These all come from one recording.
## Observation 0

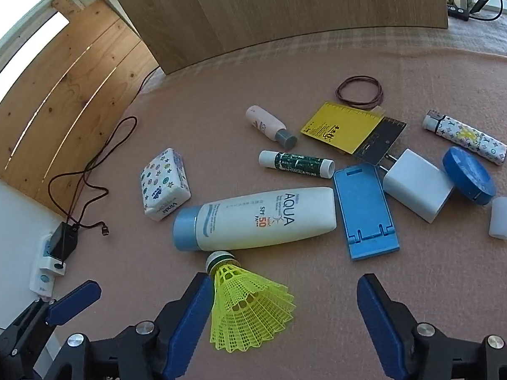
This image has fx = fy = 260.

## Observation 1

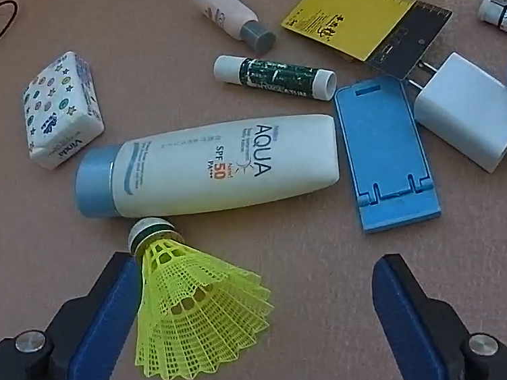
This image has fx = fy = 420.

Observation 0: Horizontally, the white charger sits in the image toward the right.
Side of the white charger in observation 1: right.
